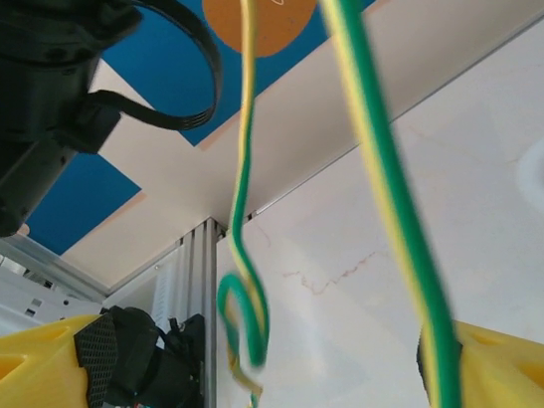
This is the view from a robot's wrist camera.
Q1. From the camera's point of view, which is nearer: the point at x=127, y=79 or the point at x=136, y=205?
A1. point at x=127, y=79

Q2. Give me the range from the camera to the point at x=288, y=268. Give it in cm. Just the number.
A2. 50.3

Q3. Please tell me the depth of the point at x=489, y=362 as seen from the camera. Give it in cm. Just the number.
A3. 7.1

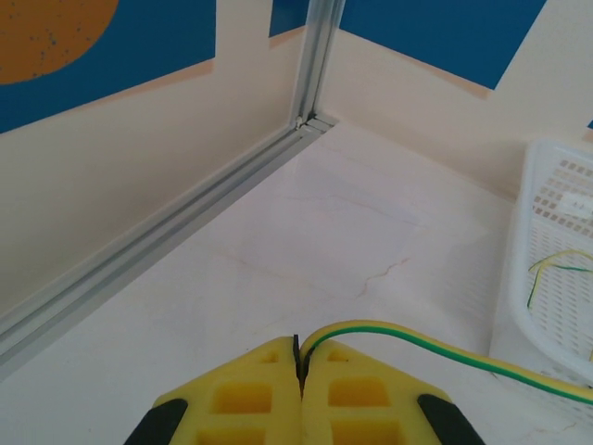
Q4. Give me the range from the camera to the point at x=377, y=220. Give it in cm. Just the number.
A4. 45.8

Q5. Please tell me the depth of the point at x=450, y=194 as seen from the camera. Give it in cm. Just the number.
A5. 52.6

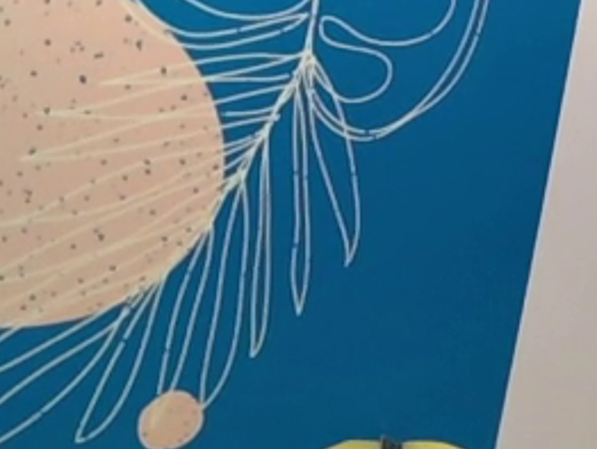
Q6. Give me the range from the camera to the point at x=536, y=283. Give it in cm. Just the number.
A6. 58.0

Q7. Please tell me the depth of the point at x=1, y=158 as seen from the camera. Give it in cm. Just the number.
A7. 42.6

